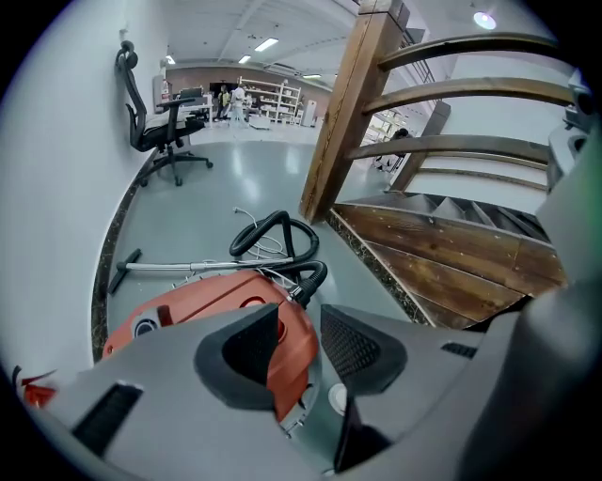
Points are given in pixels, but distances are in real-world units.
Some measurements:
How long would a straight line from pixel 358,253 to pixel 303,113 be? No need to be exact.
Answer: 6514 millimeters
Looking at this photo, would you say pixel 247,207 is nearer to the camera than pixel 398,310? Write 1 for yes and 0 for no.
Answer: 0
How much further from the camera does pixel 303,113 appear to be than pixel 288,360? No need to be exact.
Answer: 4601 millimeters
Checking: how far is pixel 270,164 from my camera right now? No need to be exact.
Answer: 1494 millimeters
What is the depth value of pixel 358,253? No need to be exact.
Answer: 824 millimeters
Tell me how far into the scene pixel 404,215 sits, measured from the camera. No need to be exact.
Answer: 552 millimeters
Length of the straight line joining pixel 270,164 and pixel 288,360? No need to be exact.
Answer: 1707 millimeters
